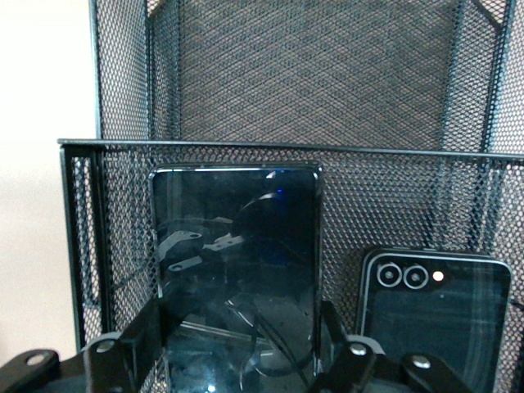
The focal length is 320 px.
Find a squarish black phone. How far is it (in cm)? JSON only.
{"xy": [433, 316], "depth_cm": 15.9}
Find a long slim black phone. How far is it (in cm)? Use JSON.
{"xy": [237, 278], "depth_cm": 15.9}
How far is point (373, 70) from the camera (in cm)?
27.4
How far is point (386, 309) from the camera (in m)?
0.16
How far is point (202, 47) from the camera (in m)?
0.27
